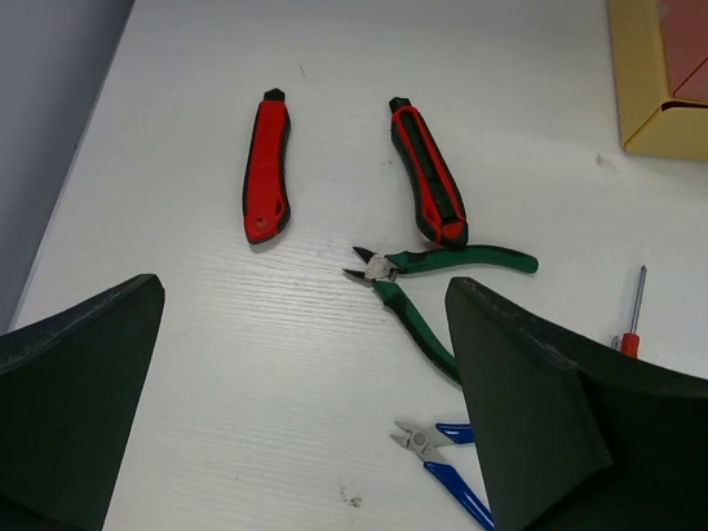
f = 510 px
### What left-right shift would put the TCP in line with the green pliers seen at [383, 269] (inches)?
right 2.1 in

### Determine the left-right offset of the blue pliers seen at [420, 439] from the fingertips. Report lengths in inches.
right 3.0 in

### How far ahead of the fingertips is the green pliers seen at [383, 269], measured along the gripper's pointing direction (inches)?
5.8 in

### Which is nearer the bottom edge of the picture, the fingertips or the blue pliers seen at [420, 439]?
the blue pliers seen at [420, 439]

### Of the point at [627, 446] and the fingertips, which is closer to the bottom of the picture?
the point at [627, 446]

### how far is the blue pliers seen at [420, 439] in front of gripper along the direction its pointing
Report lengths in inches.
1.2 in

